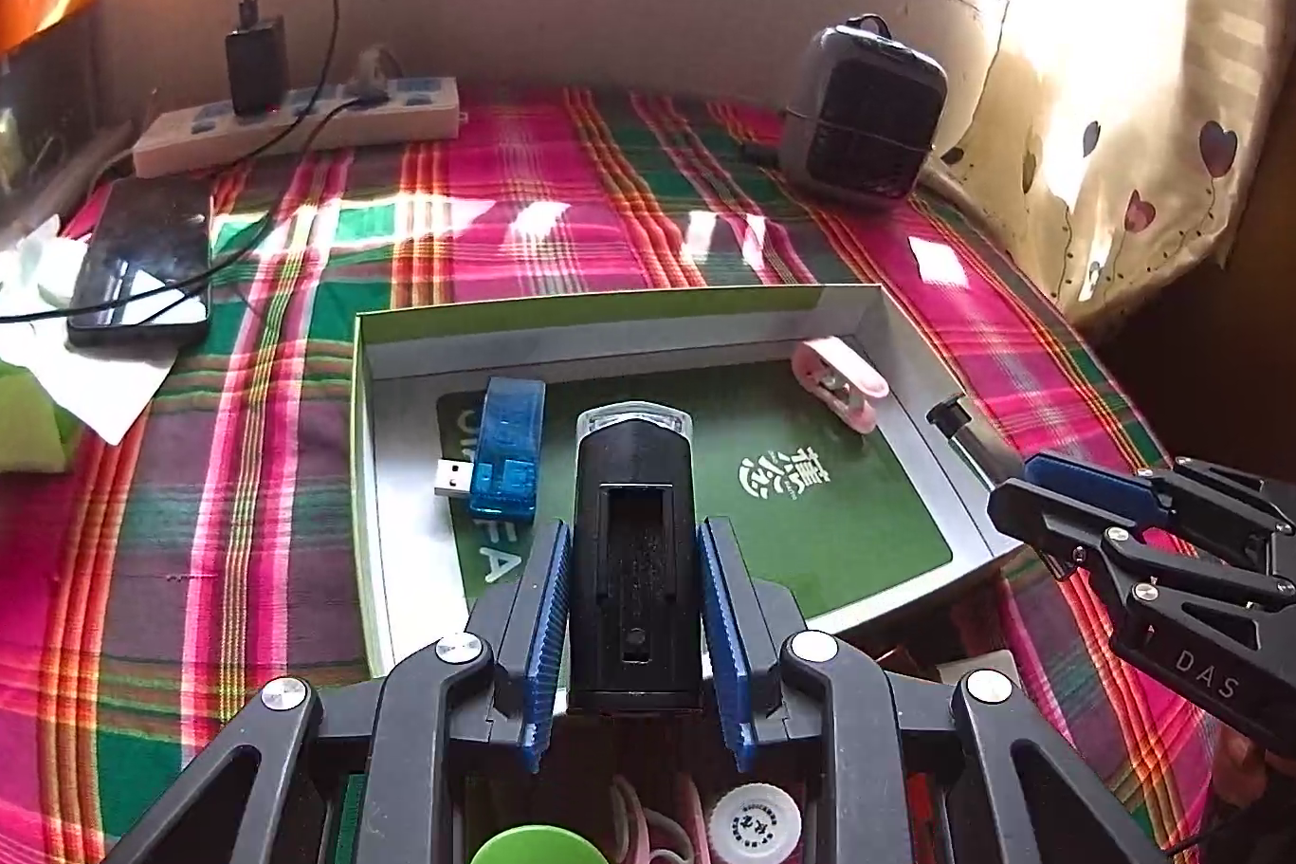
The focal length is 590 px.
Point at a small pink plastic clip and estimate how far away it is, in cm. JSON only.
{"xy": [838, 381], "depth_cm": 25.2}
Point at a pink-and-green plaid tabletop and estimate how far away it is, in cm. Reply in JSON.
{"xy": [155, 547], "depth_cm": 15.2}
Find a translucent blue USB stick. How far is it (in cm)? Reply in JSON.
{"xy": [506, 448], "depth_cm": 19.3}
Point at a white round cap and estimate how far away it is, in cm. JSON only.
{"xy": [755, 827], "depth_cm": 12.1}
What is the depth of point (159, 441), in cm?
17.9
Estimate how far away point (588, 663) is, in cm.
10.1
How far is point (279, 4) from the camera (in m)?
0.360
